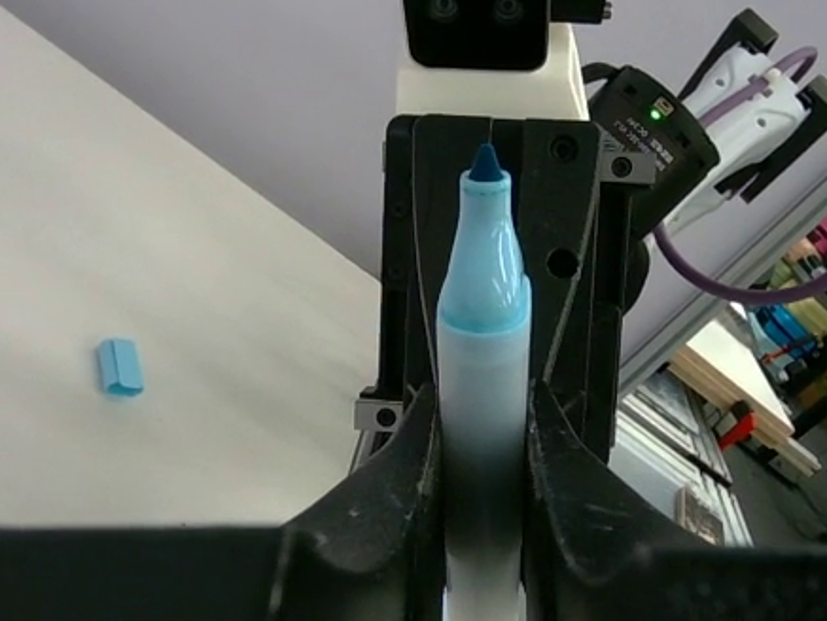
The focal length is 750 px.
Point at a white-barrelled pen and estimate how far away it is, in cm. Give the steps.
Location: (485, 417)
Opposite edges: (439, 406), (525, 406)
Apparent size = 525 - 439 = 86 px
True size ≈ 1.3 cm
Depth = focal length × true size / apparent size = 750 × 1.3 / 86 = 11.3 cm
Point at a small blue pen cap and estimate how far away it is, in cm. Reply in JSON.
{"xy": [118, 366], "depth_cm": 47.6}
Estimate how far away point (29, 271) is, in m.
0.500
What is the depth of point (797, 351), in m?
4.717
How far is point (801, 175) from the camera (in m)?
0.820
